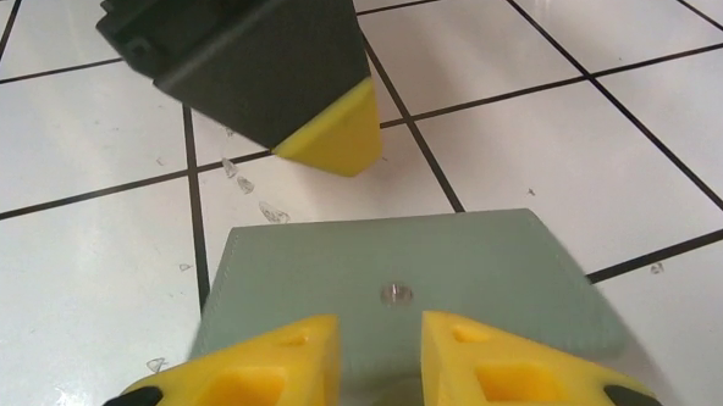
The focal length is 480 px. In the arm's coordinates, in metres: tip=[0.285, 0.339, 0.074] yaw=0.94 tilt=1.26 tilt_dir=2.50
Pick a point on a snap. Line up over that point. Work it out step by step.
Snap: at (398, 294)
Going straight down, the gripper lands at: (381, 390)
Offset right in the picture: about 0.005 m
Offset up in the picture: about 0.029 m
Picture right, in the arm's axes = (cos(yaw), sin(yaw)) = (cos(0.94), sin(0.94)) = (0.590, 0.808)
Picture up, in the arm's axes = (-sin(yaw), cos(yaw)) = (-0.808, 0.590)
Move = offset right * picture right + offset up * picture up = 0.005 * (0.590, 0.808) + 0.029 * (-0.808, 0.590) = (-0.020, 0.021) m
Target = tip + move = (0.285, 0.339) + (-0.020, 0.021) = (0.265, 0.360) m
Length of the move = sqrt((-0.020)^2 + 0.021^2) = 0.029 m
Lined up before the move (within 0.02 m)? 0.029 >= 0.02, so no
